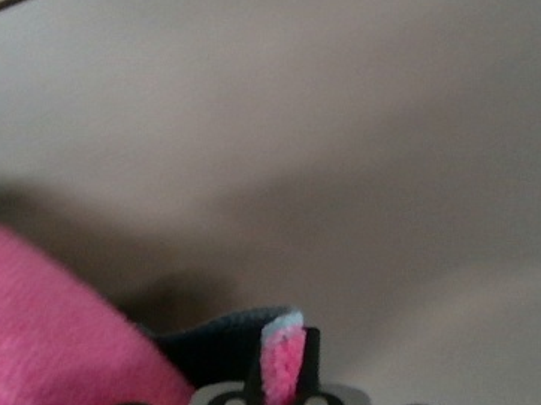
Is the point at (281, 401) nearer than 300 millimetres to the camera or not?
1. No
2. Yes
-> 2
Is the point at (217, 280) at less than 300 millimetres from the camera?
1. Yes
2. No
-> 1
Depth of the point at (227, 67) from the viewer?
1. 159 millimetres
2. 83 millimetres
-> 1
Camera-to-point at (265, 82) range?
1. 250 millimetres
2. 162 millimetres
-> 2
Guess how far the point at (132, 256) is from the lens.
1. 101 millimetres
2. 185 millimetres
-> 2
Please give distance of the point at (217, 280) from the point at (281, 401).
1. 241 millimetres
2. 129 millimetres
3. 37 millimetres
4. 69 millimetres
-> 4
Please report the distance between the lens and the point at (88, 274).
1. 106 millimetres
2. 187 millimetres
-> 2
